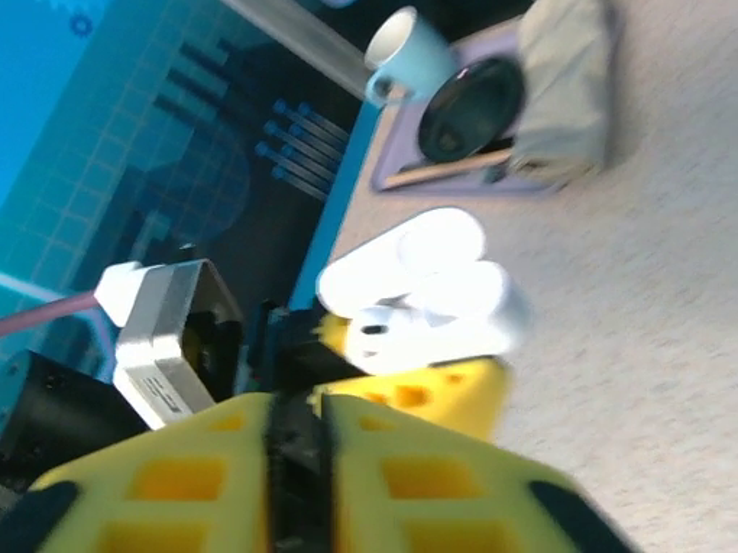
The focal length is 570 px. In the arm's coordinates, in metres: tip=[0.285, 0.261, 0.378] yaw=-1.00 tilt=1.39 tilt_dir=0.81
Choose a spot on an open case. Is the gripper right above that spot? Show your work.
Open case: pixel (427, 285)
Going straight down, the gripper lands: right of the image
Offset right in the image ≈ -0.019 m
Offset up in the image ≈ 0.078 m
Image right, in the arm's axes = (cos(yaw), sin(yaw)) = (cos(-1.00), sin(-1.00)) = (0.540, -0.841)
Image up, in the arm's axes = (-sin(yaw), cos(yaw)) = (0.841, 0.540)
Move = offset right × image right + offset up × image up = -0.019 × (0.540, -0.841) + 0.078 × (0.841, 0.540) = (0.055, 0.058) m
Goal = tip + move = (0.285, 0.261) + (0.055, 0.058) = (0.340, 0.319) m
Length of the move = √(0.055² + 0.058²) = 0.080 m
Lined up (within 0.02 m)? 0.080 ≥ 0.02, so no
